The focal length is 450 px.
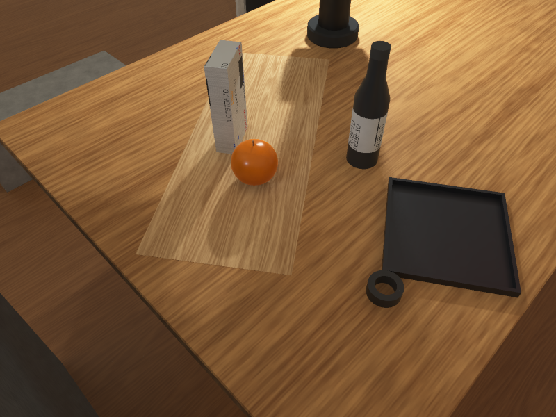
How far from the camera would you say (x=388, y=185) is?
0.809 m

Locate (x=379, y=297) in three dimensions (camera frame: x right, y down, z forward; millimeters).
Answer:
(144, 127, 641)

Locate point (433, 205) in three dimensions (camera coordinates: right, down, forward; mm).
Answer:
(268, -5, 779)

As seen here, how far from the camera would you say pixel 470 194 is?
79.4 centimetres

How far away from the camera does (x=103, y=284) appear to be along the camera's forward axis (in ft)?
5.750

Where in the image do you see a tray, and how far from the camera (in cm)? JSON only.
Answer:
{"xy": [450, 237], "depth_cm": 73.2}

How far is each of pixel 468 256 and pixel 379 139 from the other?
0.818 ft

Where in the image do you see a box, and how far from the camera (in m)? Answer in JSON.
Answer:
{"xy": [226, 95], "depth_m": 0.777}

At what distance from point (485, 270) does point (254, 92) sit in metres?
0.611

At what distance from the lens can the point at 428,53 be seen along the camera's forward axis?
3.687 ft

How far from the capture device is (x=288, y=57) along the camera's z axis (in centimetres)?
111.8

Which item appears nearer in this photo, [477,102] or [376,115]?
[376,115]

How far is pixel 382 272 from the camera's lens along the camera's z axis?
669 millimetres

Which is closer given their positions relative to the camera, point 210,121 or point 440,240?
point 440,240

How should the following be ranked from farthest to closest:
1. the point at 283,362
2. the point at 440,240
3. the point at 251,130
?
the point at 251,130, the point at 440,240, the point at 283,362

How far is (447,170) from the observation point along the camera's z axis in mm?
842

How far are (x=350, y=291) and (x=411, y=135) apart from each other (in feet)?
1.298

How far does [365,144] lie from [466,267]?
267 millimetres

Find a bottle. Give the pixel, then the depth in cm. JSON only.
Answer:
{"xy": [370, 110], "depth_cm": 74.9}

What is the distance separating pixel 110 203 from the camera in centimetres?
79.4
